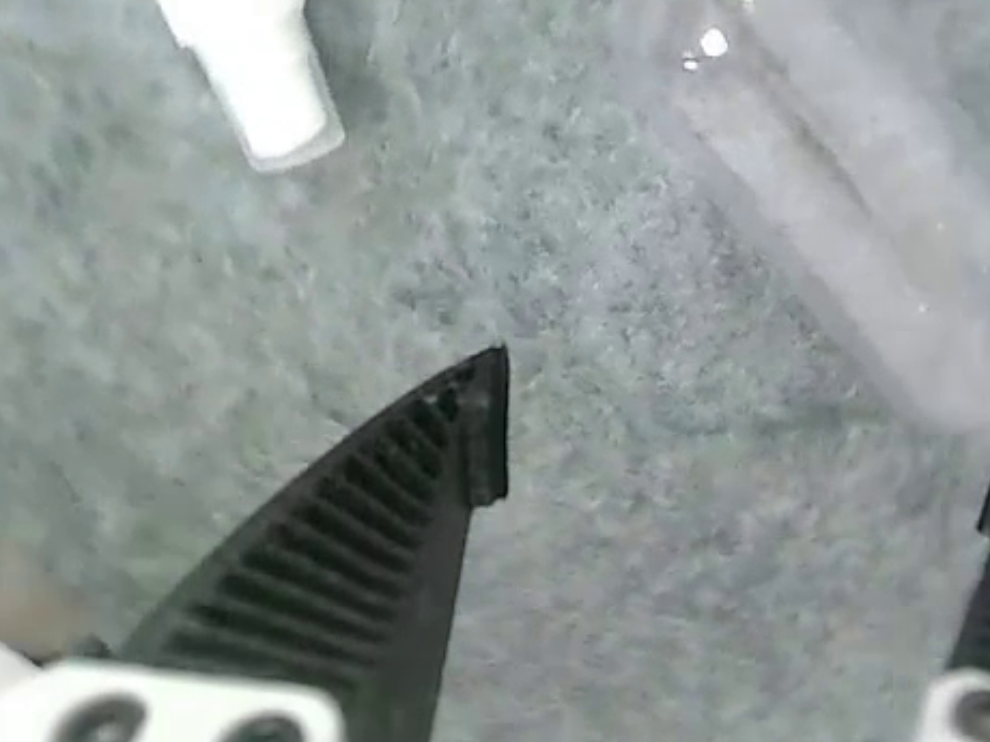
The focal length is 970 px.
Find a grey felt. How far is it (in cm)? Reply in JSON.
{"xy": [728, 551], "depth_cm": 22.3}
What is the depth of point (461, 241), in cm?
19.2
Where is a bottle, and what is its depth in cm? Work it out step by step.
Pixel: (762, 50)
Opposite edges: (726, 211), (908, 60)
Apparent span = sqrt((908 - 726)**2 + (211 - 60)**2) = 236 px
Real span ~ 4.5 cm
Depth = focal length * real span / apparent span = 970 * 4.5 / 236 = 18.5 cm
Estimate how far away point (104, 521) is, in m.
0.210
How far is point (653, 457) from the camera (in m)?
0.213
